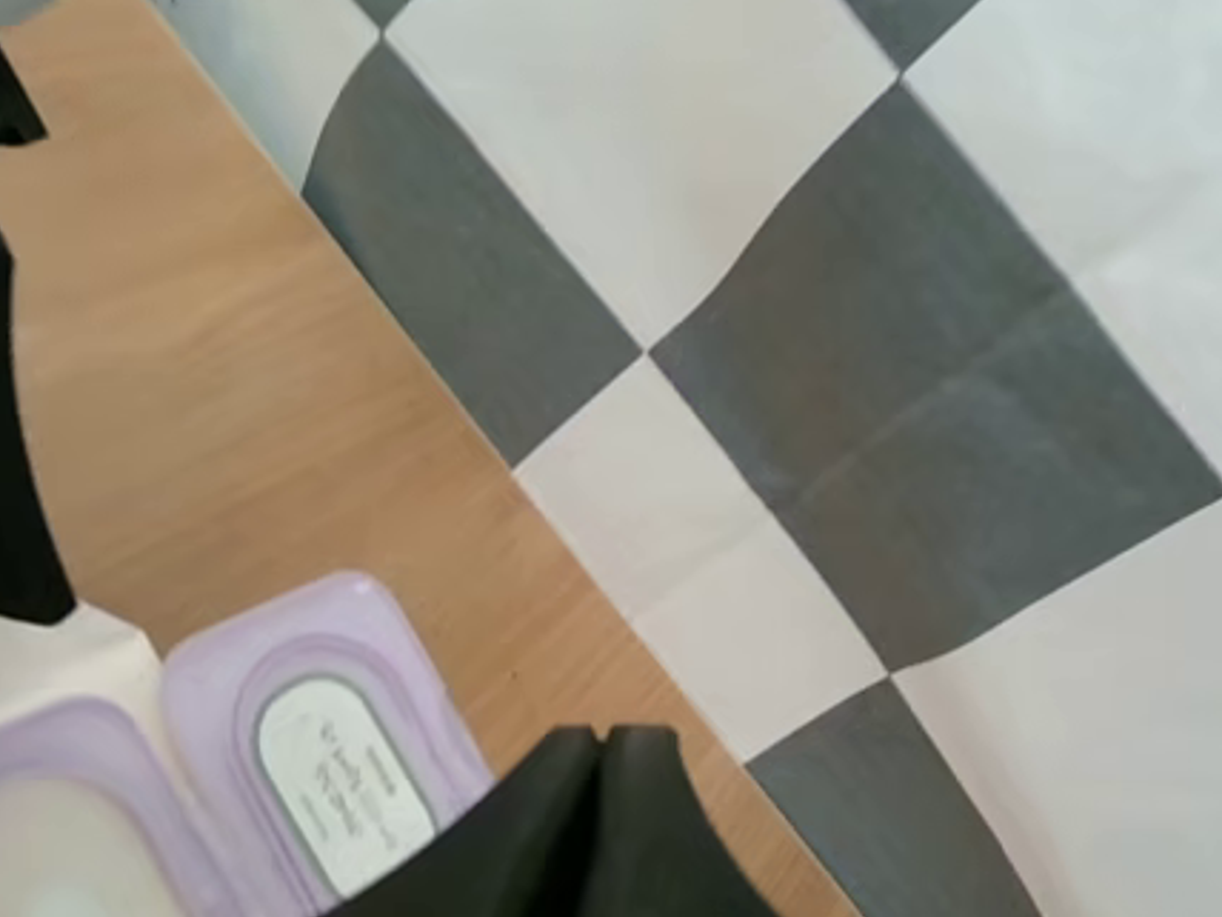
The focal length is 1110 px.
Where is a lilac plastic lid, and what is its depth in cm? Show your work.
Pixel: (338, 632)
Endpoints: (203, 802), (441, 683)
Size in pixels = sqrt((441 - 203)^2 + (802 - 683)^2) = 266 px
Actual size: about 7.1 cm
Depth = focal length * actual size / size in pixels = 1110 * 7.1 / 266 = 29.6 cm
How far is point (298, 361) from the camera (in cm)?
42.1
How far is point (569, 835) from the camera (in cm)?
9.4
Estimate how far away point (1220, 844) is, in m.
0.360
